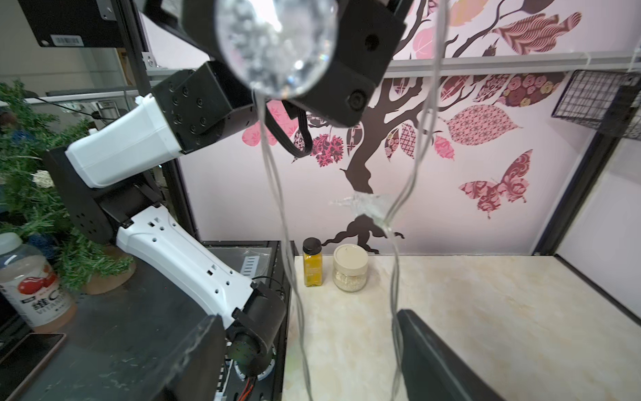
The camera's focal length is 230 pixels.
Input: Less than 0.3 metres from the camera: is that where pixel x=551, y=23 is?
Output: Nope.
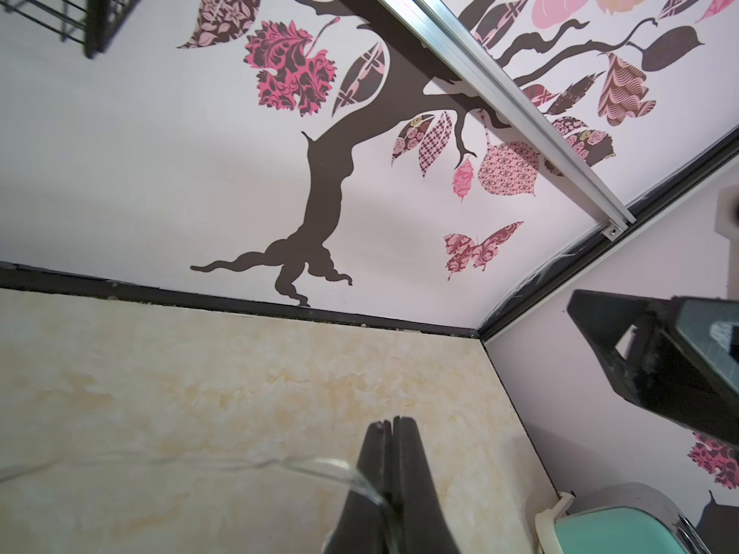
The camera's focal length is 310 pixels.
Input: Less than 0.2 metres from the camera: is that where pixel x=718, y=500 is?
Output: Nope.
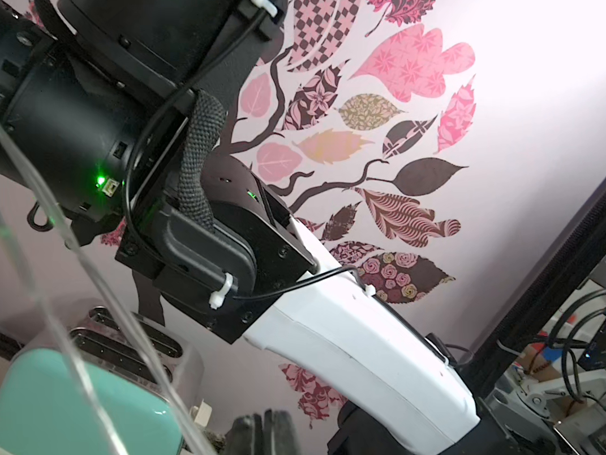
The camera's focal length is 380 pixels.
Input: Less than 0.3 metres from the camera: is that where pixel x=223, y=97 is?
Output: Yep.
